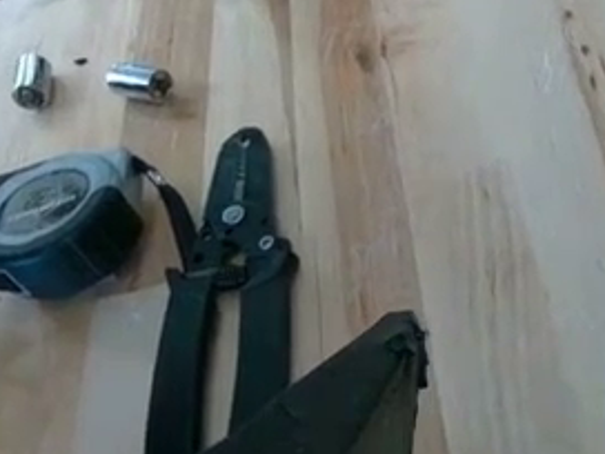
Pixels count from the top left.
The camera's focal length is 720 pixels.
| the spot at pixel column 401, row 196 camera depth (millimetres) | 288 |
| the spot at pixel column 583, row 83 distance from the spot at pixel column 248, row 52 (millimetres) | 172 |
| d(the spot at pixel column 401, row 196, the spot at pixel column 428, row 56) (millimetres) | 83 |
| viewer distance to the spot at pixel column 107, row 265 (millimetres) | 302 |
